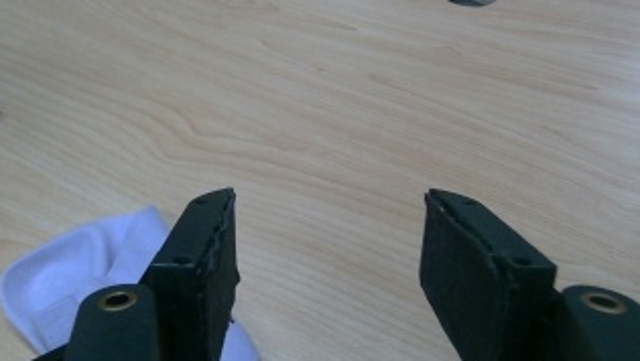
**Find the real distance, not the image one, between the spot at pixel x=291, y=274 and the spot at pixel x=25, y=270. No need to be exact. Write numbers in words.**
Twelve centimetres.

**i need the depth for the spot at pixel x=437, y=286
No need to be exact. Write numbers in words.**
Nine centimetres.

**The spot at pixel x=84, y=323 is how far from the camera? No need to be exact. Write numbers in words.**
Six centimetres.

